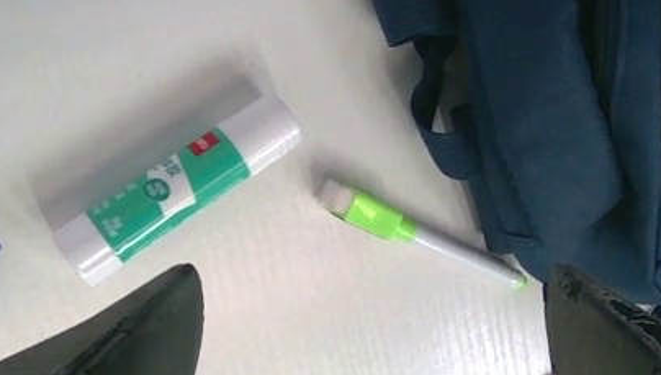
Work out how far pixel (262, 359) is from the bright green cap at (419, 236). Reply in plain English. approx 7.7 cm
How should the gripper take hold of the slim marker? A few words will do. Gently, across its narrow barrel.
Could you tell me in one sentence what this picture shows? A green-and-white glue stick, a slim marker with a bright green cap and part of a navy blue bag lie on a white surface, with dark gripper fingers at the bottom corners.
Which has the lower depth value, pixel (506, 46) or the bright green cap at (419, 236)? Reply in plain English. The closer one is pixel (506, 46).
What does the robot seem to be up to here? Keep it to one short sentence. It seems to be getting ready to pick up something from the white surface.
